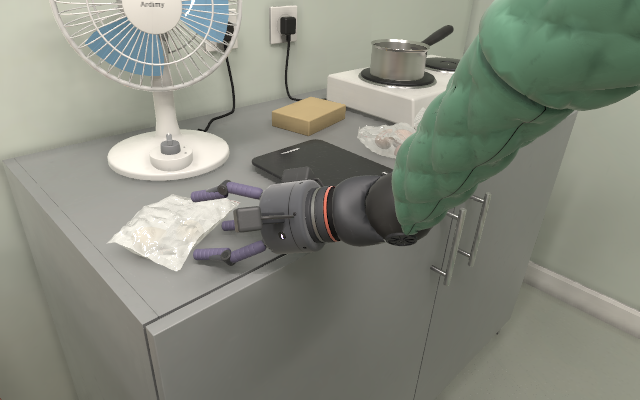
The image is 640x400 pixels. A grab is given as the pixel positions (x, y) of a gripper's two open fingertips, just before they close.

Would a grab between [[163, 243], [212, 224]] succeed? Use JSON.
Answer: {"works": false, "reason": "blocked"}

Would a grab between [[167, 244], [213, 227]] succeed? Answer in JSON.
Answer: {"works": false, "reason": "blocked"}

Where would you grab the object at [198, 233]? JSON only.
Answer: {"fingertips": [[173, 224], [205, 247]]}

